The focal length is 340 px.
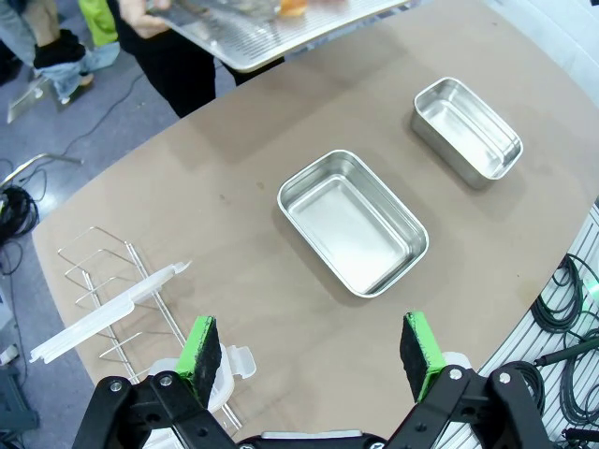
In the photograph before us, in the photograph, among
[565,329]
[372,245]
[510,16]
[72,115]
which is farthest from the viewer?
[72,115]

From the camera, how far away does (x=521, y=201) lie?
490 mm

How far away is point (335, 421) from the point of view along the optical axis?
381 millimetres

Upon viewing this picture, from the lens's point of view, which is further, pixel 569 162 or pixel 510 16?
pixel 510 16

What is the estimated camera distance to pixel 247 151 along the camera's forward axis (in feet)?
1.677

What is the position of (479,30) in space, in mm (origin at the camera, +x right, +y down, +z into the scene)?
(439, -475, 650)

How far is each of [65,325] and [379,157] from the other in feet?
1.815

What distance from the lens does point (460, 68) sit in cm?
59.3

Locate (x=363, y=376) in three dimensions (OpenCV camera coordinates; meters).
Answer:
(0.081, 0.195, 0.401)

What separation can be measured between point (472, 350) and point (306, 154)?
378mm

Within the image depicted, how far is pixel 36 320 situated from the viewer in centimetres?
125.5

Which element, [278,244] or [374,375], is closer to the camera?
[374,375]

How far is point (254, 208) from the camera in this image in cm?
47.9

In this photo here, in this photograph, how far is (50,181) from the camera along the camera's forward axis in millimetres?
1492

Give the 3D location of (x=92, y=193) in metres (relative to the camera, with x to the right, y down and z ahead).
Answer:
(-0.343, -0.052, 0.487)

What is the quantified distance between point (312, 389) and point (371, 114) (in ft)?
1.414

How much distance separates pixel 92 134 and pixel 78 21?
4.712 ft

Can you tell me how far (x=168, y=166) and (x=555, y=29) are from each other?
117.9cm

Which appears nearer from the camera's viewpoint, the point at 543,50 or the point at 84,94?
the point at 543,50

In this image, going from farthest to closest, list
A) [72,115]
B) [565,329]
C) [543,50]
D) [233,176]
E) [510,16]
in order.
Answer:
[72,115] → [510,16] → [543,50] → [565,329] → [233,176]

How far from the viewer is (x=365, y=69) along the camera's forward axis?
1.893 feet

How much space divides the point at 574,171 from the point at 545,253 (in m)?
0.219

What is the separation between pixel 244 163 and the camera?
1.652 feet
